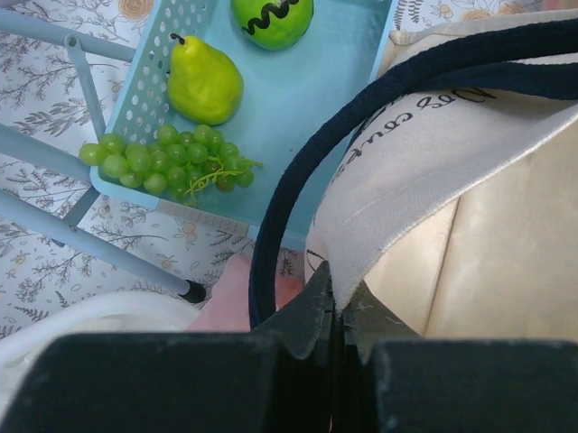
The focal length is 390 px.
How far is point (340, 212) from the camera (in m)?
0.125
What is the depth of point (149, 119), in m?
0.373
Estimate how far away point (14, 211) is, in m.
0.218
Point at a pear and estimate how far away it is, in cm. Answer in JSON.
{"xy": [201, 83], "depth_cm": 35.1}
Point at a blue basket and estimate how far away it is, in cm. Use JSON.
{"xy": [295, 99], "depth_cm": 41.8}
